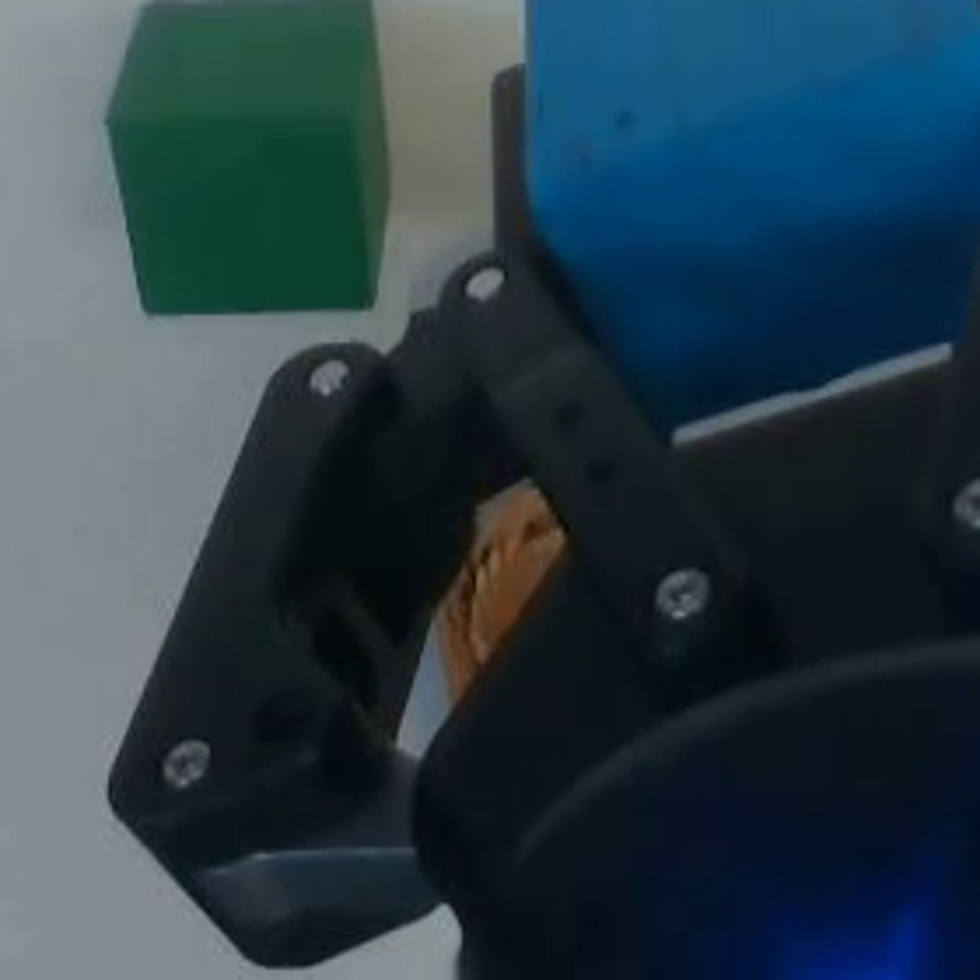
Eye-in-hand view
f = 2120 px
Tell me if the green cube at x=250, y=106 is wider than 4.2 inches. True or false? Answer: False
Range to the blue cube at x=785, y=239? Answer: 7.2 inches
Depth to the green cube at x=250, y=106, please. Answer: 16.5 inches
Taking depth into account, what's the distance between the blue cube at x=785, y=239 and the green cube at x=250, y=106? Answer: 9.9 inches
